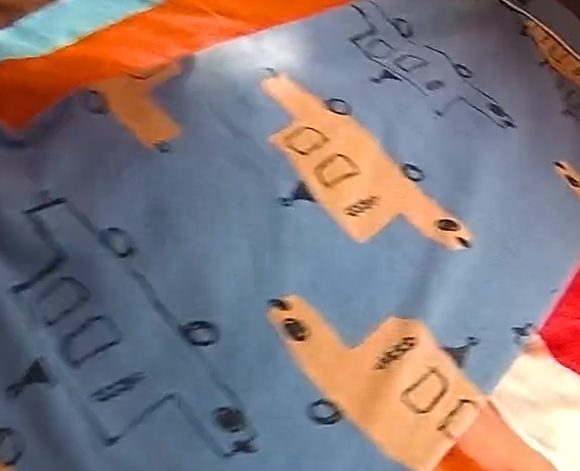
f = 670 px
Looking at this photo, what's the depth of the spot at [348, 390]?
Answer: 202 mm
what is distance of the spot at [457, 300] to the camera
Answer: 234 mm
Find the depth of the spot at [565, 168].
Answer: 298 mm
Quick one: depth of the spot at [406, 152]?
Answer: 270 mm
For this image, determine the depth of the spot at [223, 259].
Answer: 215 mm
